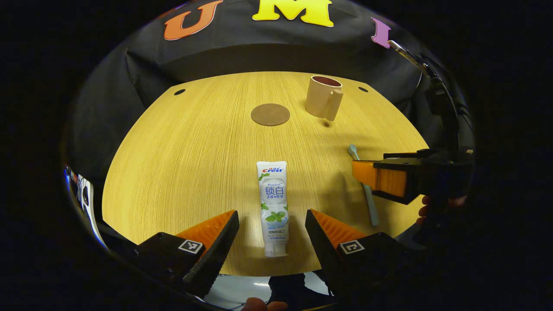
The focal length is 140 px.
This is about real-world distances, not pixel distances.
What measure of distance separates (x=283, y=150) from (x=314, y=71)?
570mm

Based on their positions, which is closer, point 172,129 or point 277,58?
point 172,129

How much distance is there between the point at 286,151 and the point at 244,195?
10.9 centimetres

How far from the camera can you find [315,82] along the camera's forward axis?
24.1 centimetres

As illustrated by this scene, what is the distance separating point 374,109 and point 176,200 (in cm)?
60.5

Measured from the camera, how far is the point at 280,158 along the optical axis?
22.5 cm

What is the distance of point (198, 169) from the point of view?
0.662 ft

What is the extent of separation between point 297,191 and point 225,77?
0.579 metres

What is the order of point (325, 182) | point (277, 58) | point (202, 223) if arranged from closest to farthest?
point (202, 223) < point (325, 182) < point (277, 58)

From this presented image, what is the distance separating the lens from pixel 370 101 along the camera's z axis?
0.399 m

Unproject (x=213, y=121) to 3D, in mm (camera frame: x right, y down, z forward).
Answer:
(-140, -91, 273)

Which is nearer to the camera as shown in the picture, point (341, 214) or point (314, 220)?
point (314, 220)

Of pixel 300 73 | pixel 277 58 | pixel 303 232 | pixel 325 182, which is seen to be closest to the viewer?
pixel 303 232

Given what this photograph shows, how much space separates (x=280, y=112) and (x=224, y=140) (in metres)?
0.144

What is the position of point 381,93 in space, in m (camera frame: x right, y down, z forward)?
(0.723, -0.495, 0.631)

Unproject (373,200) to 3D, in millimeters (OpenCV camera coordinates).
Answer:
(160, 80, 174)

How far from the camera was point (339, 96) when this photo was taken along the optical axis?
21.7 cm

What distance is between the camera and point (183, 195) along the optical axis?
0.172m

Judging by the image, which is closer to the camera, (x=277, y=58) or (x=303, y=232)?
(x=303, y=232)

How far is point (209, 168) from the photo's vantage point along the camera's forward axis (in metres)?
0.204

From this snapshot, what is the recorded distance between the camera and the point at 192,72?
16.63 inches

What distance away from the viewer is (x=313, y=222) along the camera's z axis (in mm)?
120

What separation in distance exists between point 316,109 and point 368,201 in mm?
243
